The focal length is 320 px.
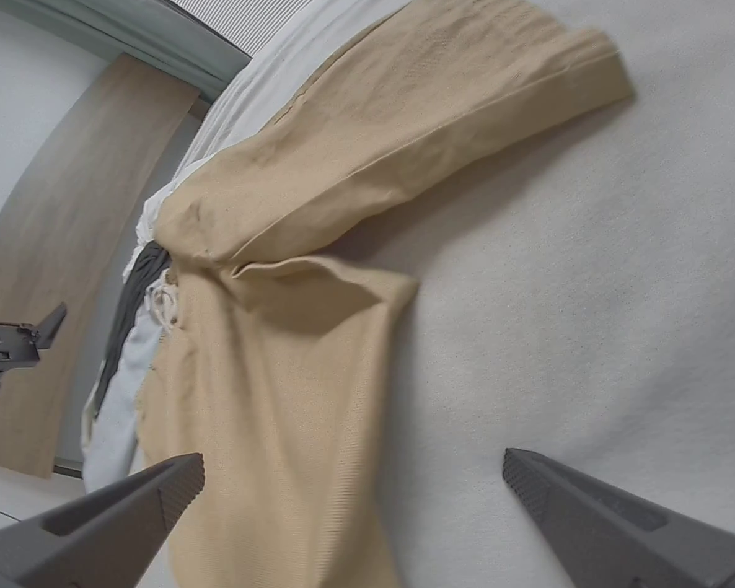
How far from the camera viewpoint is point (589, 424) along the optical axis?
0.214 ft

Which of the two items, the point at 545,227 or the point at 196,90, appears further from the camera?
the point at 196,90

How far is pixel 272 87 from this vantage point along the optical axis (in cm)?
43.7

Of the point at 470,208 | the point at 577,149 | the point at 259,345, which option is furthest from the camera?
the point at 259,345

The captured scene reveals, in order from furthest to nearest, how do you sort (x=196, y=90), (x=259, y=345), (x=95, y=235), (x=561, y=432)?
(x=196, y=90) → (x=95, y=235) → (x=259, y=345) → (x=561, y=432)

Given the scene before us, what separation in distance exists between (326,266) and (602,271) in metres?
0.091

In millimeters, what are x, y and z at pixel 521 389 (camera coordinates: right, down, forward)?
(42, 26, 81)

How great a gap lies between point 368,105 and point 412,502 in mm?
209

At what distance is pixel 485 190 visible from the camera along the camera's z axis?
0.362 ft

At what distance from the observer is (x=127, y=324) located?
0.434m

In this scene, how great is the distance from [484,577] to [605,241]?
9.6 cm

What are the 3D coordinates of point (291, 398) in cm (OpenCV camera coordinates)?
(-3.3, 4.5, 13.4)

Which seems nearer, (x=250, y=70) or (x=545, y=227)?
(x=545, y=227)

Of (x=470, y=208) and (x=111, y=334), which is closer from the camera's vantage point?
(x=470, y=208)

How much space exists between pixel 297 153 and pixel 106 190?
1.026m

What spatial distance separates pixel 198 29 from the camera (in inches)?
35.23

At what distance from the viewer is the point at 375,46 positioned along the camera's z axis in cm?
20.0

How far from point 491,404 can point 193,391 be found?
0.157 meters

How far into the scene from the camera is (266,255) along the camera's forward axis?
0.138 meters

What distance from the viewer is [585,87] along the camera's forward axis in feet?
0.270

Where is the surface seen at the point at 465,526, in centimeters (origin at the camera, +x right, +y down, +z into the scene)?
(2.8, 6.5, 7.6)

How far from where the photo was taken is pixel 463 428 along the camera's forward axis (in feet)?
0.292

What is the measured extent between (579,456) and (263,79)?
694mm
